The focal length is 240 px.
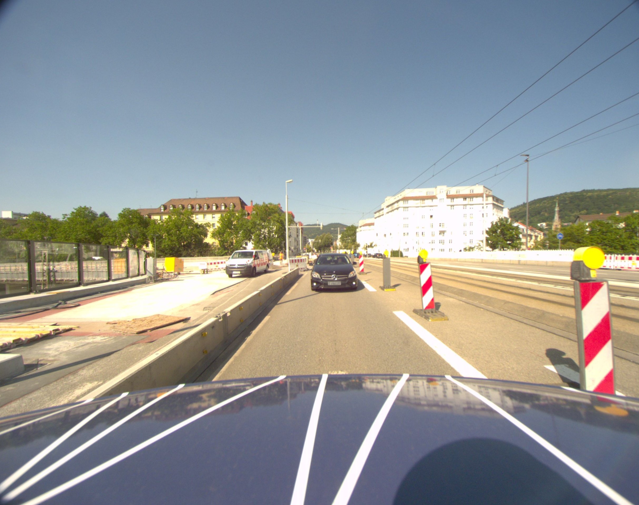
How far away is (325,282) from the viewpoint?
8475 millimetres

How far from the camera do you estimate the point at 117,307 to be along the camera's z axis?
8.12 meters

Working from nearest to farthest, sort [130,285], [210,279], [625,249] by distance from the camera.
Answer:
[130,285]
[210,279]
[625,249]

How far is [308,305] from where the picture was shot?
730cm

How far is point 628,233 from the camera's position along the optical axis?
53892 mm

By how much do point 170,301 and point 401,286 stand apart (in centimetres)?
922

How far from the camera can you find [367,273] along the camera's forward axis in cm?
1604

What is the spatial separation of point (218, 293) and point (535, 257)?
27.5 m

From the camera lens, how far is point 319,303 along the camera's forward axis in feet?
24.9

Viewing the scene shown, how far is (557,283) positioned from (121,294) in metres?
18.1

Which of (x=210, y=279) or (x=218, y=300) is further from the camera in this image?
(x=210, y=279)

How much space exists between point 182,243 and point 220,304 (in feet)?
229

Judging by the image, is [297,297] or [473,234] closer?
[297,297]

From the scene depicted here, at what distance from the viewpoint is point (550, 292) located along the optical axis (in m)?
7.33

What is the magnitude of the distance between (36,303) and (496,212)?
98.7 m

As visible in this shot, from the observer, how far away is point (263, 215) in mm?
66364

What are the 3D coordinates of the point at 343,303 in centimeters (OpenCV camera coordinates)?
(74, 160, 751)

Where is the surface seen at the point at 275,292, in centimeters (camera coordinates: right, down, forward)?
(-155, 141, 851)

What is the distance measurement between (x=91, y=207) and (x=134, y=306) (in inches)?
3739

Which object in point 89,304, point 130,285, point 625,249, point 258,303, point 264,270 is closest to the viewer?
point 258,303

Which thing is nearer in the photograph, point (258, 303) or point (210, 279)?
point (258, 303)

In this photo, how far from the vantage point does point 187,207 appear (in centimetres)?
7480

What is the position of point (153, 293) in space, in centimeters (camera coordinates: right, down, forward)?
(-754, 185, 1105)
